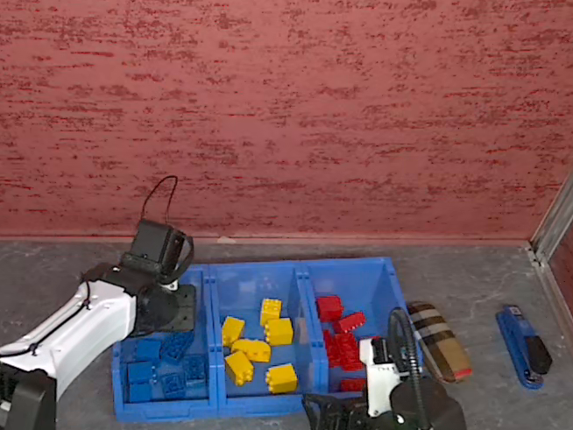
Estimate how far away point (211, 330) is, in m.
0.975
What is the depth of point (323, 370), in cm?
93.7
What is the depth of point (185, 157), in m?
1.117
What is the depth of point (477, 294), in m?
1.162
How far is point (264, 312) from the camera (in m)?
1.085
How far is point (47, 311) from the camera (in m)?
1.140
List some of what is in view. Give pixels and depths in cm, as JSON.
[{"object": "yellow lego brick centre pile", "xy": [278, 331], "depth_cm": 106.5}, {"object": "yellow lego brick", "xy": [283, 378], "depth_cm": 100.8}, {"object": "yellow lego brick", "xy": [255, 350], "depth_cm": 105.2}]
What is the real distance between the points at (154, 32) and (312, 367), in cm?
54.8
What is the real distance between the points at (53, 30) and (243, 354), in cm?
57.5
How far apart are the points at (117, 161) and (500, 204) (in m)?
0.721
